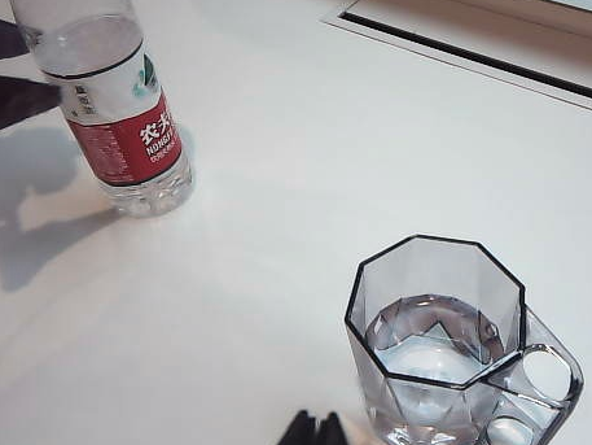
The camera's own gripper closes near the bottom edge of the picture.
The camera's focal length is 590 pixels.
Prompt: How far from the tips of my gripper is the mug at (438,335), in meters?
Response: 0.25m

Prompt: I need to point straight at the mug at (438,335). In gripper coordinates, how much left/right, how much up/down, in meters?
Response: right by 0.04m, down by 0.16m

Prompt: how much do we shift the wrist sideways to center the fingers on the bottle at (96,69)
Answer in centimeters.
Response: left by 16cm

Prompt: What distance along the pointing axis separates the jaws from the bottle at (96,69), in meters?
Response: 0.27m

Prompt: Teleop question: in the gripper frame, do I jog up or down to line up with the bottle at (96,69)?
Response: down

